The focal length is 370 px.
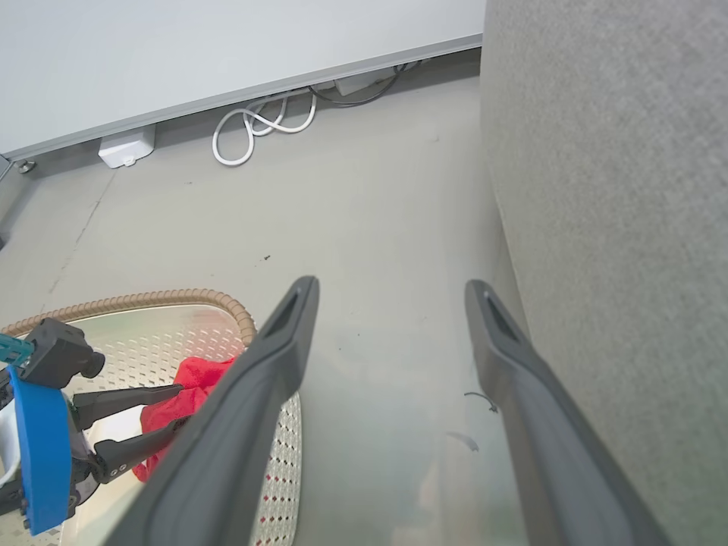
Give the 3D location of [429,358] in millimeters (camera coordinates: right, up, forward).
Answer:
(68, -89, 383)

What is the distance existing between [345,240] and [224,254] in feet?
0.578

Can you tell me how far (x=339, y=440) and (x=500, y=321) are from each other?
1.048 ft

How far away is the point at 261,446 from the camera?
0.071m

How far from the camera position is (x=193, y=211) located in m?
0.602

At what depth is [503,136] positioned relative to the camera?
0.260 meters

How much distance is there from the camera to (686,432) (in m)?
0.089

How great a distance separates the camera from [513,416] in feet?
0.231

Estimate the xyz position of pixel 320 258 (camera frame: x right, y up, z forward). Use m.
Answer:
(-0.057, 0.018, 0.491)

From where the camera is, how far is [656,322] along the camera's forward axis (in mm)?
101

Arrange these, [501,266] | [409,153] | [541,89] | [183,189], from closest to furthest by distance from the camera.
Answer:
1. [541,89]
2. [501,266]
3. [409,153]
4. [183,189]

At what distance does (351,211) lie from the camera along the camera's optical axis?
1.716 feet

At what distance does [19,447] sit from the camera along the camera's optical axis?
0.216 meters

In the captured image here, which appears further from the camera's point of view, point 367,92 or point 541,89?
point 367,92

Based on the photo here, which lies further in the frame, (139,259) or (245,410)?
(139,259)

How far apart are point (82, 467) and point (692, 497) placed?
0.314m

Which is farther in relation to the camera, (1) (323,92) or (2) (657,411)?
(1) (323,92)

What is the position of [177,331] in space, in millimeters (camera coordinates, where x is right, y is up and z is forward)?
(-167, -52, 342)

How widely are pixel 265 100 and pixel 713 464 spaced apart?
0.777 metres

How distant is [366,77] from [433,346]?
500 millimetres

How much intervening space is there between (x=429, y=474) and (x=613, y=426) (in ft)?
0.777

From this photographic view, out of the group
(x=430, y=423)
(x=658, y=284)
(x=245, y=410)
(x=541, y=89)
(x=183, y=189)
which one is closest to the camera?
(x=245, y=410)

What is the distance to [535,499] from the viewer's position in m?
0.058
